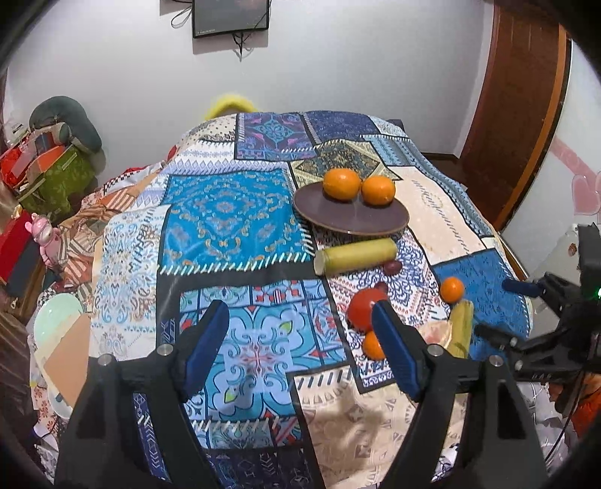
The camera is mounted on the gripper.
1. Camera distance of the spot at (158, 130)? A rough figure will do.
42 in.
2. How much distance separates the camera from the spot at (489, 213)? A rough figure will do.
Roughly 57 in from the viewpoint.
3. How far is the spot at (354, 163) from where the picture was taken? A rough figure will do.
20 in from the camera.
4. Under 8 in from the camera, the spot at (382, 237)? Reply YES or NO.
NO.
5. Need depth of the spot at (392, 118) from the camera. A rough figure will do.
Close to 58 in.
